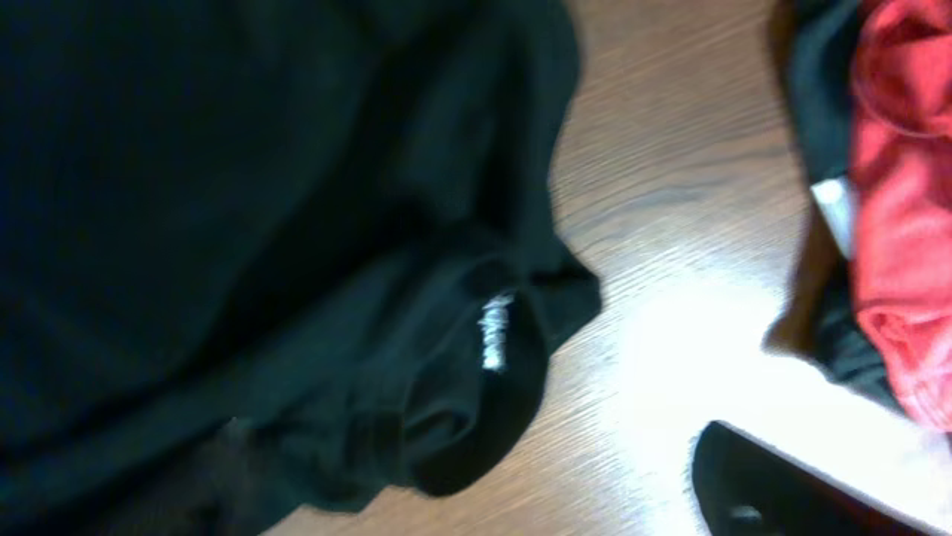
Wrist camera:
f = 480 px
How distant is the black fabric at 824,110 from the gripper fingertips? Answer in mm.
About 254 mm
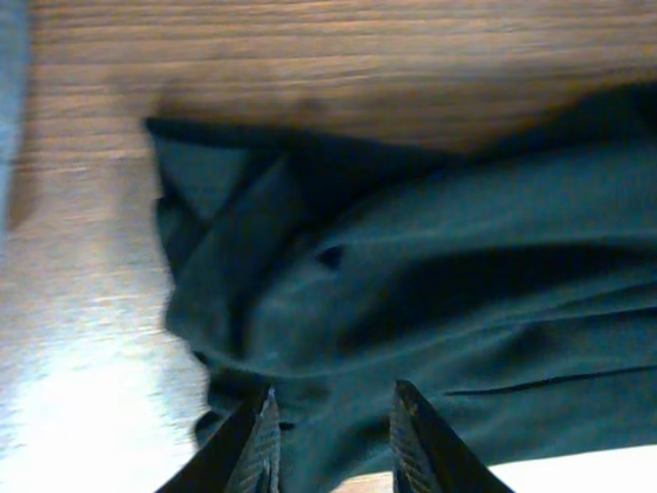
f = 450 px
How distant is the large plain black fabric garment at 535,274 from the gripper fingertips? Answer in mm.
About 138 mm
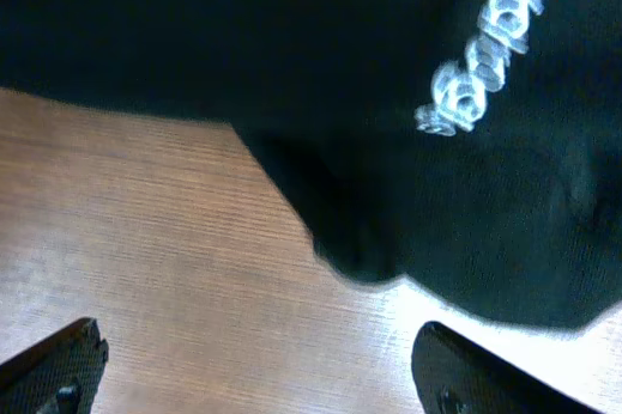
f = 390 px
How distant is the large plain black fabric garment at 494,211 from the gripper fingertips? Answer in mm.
About 75 mm
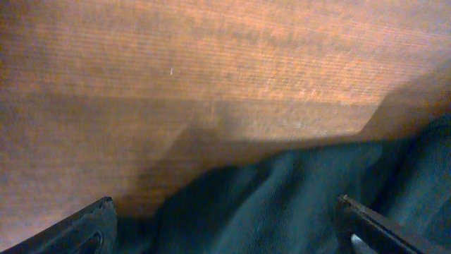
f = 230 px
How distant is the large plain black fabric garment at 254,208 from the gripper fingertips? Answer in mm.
About 41 mm
